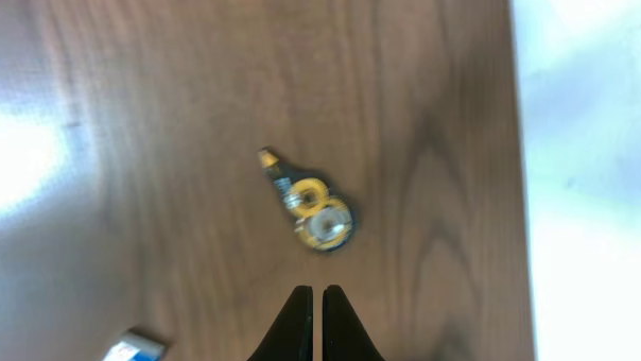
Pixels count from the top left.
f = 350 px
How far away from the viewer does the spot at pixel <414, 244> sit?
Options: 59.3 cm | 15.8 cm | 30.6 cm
30.6 cm

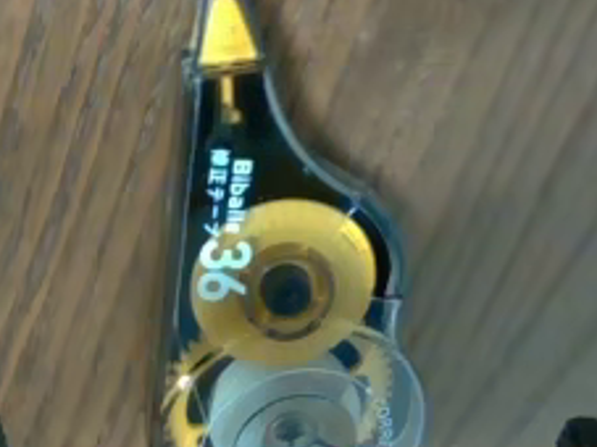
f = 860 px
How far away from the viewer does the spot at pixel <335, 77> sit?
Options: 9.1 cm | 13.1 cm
13.1 cm

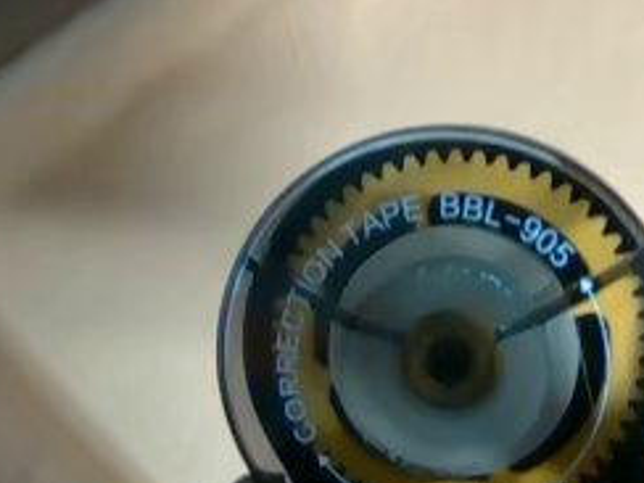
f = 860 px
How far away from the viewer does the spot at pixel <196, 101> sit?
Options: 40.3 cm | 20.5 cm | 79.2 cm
20.5 cm

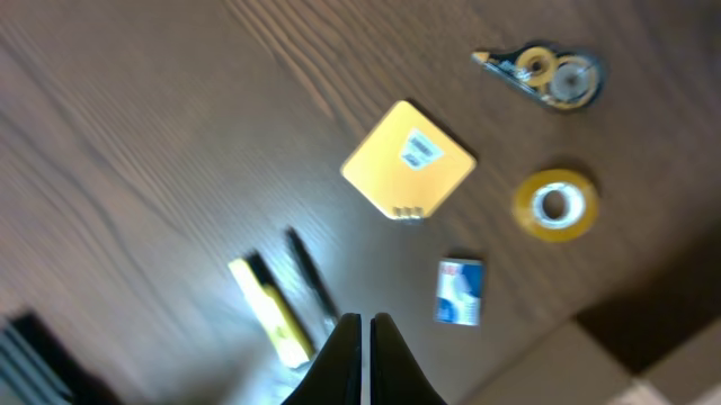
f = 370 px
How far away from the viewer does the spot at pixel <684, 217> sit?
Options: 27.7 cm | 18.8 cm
27.7 cm

